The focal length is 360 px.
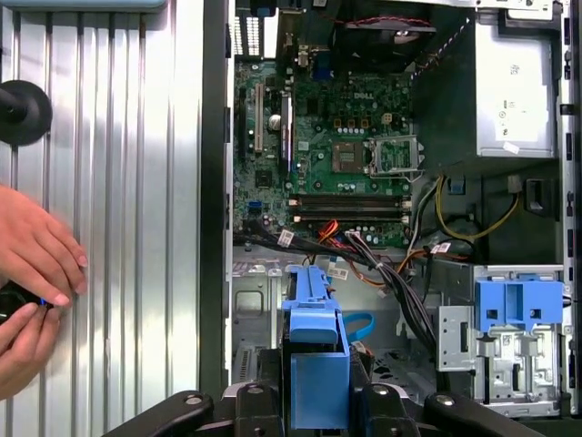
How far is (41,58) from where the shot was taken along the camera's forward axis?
46.9cm

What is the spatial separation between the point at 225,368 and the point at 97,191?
301mm

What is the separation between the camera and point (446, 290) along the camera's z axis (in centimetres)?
38.8

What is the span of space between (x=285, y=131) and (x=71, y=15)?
33.9 centimetres

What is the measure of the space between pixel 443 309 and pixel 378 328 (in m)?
0.172

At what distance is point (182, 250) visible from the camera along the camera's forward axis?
18.55 inches

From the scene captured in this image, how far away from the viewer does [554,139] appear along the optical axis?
35.4 cm

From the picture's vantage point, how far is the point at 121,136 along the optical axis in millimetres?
474

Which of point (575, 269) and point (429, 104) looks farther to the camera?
point (429, 104)

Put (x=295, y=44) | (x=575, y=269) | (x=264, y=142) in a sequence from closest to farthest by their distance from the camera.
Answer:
1. (x=575, y=269)
2. (x=295, y=44)
3. (x=264, y=142)

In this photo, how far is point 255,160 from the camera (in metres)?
0.468

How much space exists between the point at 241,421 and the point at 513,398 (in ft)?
1.162

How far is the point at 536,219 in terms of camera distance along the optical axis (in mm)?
393

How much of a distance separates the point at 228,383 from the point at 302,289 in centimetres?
19.6

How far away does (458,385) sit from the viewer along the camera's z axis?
35.2 centimetres

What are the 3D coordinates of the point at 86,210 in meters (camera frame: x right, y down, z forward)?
(-0.264, -0.015, 0.468)

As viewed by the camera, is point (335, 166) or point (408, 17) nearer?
point (408, 17)

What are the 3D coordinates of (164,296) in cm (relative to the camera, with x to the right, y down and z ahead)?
(-16.3, 9.6, 46.9)

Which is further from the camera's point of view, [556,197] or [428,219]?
[428,219]

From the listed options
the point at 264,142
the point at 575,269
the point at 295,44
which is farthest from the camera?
the point at 264,142

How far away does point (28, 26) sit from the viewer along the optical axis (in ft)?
1.536

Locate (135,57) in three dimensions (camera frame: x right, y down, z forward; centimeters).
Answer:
(-20.6, -22.0, 47.9)

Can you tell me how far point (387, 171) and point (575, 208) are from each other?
20.1cm
